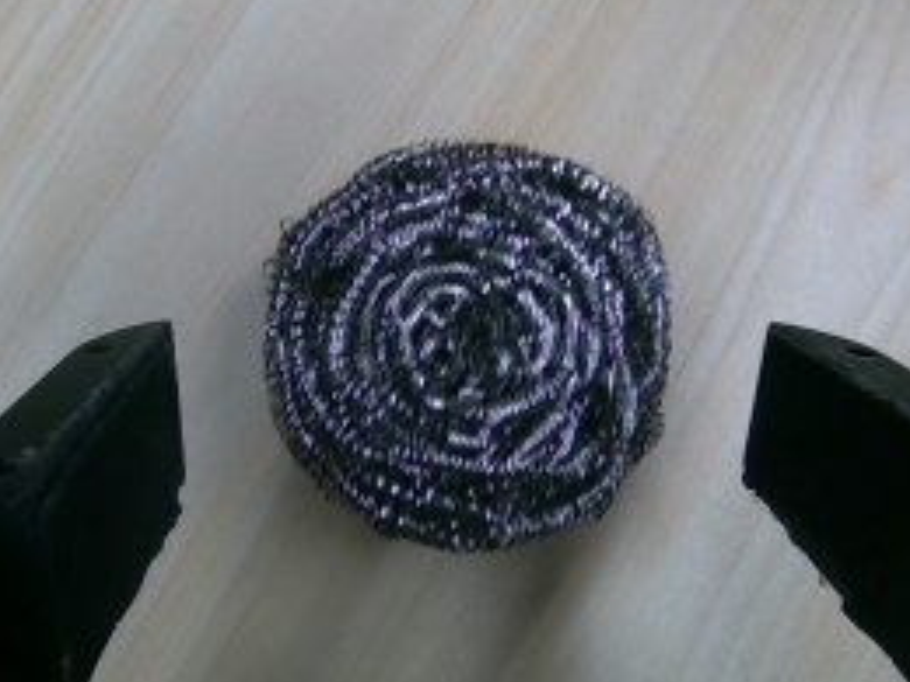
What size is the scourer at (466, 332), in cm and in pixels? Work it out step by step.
Actual span ≈ 5.5 cm
Endpoints: (457, 550), (475, 145)
Span in pixels = √((475 − 457)² + (550 − 145)²) = 405 px
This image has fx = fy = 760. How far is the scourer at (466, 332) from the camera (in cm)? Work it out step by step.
Distance = focal length × actual span ÷ span in pixels = 760 × 5.5 ÷ 405 = 10.3 cm
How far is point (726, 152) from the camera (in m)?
0.141
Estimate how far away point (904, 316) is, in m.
0.137
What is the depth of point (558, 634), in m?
0.130
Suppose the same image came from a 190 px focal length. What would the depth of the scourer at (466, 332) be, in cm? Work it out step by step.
Distance = focal length × actual span ÷ span in pixels = 190 × 5.5 ÷ 405 = 2.6 cm
